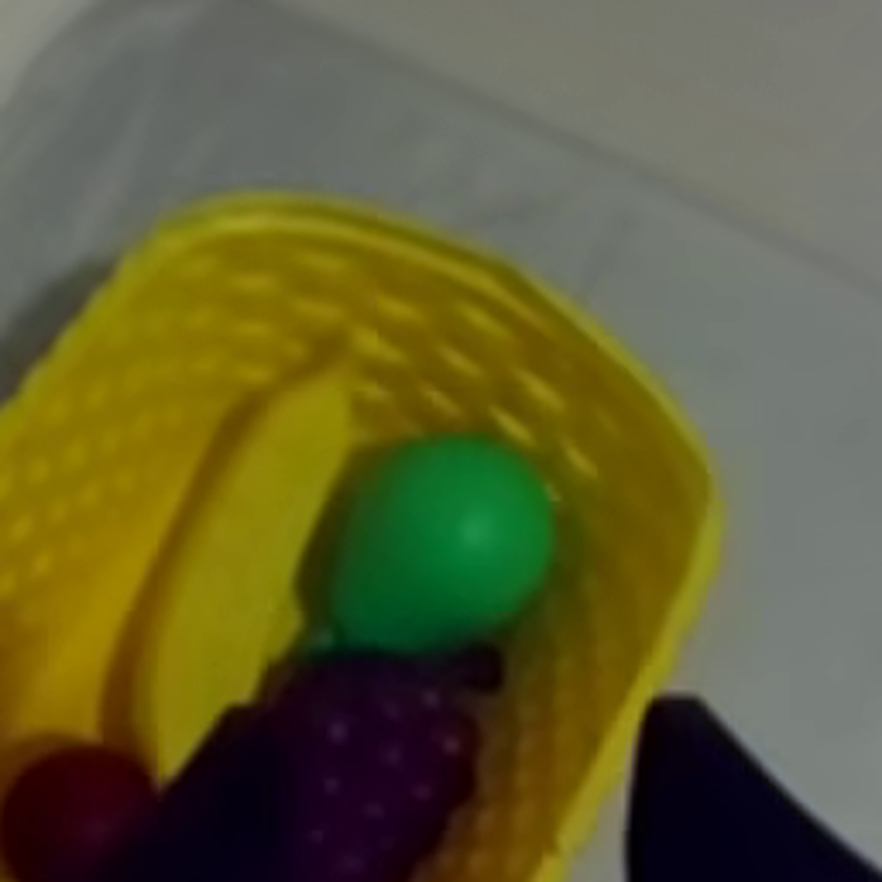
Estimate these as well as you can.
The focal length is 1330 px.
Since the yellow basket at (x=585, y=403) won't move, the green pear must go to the right in the image to meet it.
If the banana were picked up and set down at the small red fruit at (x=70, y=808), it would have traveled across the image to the left.
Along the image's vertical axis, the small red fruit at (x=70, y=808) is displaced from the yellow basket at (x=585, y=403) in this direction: down.
